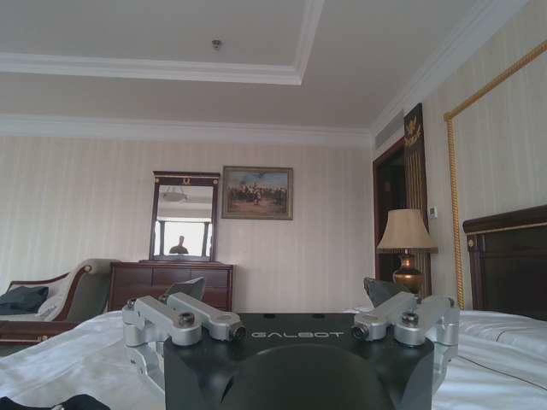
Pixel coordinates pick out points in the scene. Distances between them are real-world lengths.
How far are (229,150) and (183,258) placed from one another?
4.359 ft

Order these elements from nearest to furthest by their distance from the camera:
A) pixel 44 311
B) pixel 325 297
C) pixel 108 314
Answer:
pixel 108 314 → pixel 44 311 → pixel 325 297

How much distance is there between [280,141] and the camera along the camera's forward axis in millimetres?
3942

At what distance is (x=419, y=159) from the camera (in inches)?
109.30

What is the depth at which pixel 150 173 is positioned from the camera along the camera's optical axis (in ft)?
12.48

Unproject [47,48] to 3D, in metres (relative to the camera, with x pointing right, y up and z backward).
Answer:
(-1.841, 1.322, -2.748)

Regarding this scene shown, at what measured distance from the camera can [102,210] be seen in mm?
3709

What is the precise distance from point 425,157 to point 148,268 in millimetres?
2656

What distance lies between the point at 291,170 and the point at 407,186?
1.36m

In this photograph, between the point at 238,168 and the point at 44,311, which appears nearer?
the point at 44,311

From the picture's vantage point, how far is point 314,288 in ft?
12.09

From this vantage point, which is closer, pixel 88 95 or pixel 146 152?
pixel 88 95

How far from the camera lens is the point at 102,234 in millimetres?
3667

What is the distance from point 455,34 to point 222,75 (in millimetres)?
1832

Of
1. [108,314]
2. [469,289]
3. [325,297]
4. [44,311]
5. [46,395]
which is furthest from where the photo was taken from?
[325,297]

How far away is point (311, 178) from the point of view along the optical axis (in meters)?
3.89

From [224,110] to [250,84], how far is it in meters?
0.63

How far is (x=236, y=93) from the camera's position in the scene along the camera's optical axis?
3.19 m

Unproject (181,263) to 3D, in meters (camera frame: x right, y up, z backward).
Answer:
(-0.840, -0.539, -3.199)

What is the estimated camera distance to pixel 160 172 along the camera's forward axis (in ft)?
12.19

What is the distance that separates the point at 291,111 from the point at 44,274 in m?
3.18

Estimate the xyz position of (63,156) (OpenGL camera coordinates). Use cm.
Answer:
(-234.5, 57.8, -378.3)

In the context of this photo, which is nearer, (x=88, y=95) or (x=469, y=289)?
(x=469, y=289)
